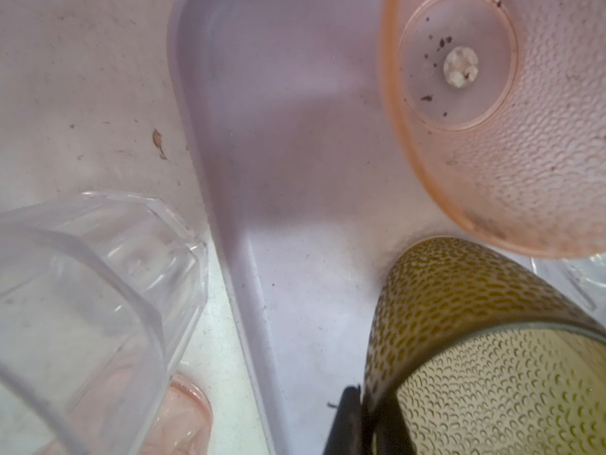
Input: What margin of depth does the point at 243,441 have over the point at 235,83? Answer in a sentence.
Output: Depth difference is 6.5 centimeters.
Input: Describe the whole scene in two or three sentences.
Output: Several see-through cups sit on and around a pale lavender tray on a light, slightly dirty surface. An olive-brown textured tumbler is at the lower right with dark gripper tips at its rim, and a peach-coloured textured cup is at the upper right. A clear faceted glass stands to the left of the tray, with something pink and see-through near the bottom left.
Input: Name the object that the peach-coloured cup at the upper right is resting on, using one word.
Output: Tray
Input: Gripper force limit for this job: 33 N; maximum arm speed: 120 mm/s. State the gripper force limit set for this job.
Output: The gripper force limit is 33 N.
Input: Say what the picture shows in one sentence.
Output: It shows a close view from above of coloured and clear drinking cups on and beside a pale tray, with a dark gripper at the bottom edge.
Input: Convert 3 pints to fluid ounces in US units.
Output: Three US pints equal 48 US fluid ounces.
